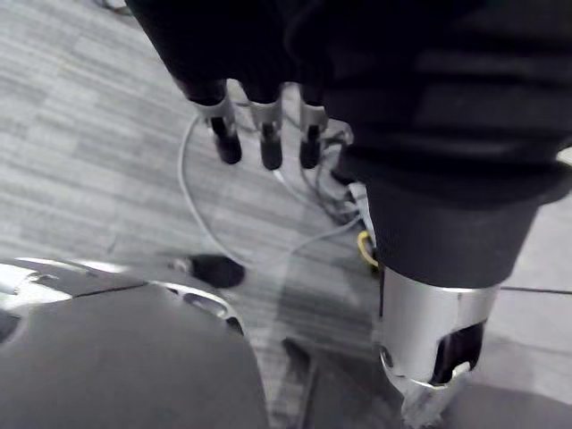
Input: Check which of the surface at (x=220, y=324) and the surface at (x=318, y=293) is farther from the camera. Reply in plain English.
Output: Depth comparison of the surface at (x=220, y=324) and the surface at (x=318, y=293): the farther is the surface at (x=318, y=293).
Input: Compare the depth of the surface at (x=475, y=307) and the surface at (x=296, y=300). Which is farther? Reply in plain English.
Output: Comparing the surface at (x=475, y=307) with the surface at (x=296, y=300), the object at greater depth is the surface at (x=296, y=300).
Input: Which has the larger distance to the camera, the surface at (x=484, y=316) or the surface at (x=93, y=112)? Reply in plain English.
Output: Measured from the camera, the farther of the surface at (x=484, y=316) and the surface at (x=93, y=112) is the surface at (x=93, y=112).
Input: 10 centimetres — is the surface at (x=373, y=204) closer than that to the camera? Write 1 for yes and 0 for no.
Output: 1
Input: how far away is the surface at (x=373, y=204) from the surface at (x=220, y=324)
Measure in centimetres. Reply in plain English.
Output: The 3D distance between the surface at (x=220, y=324) and the surface at (x=373, y=204) comes to 13.6 centimetres.
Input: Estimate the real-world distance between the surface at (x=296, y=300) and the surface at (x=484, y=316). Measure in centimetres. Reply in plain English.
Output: The Euclidean distance from the surface at (x=296, y=300) to the surface at (x=484, y=316) measures 59.4 centimetres.
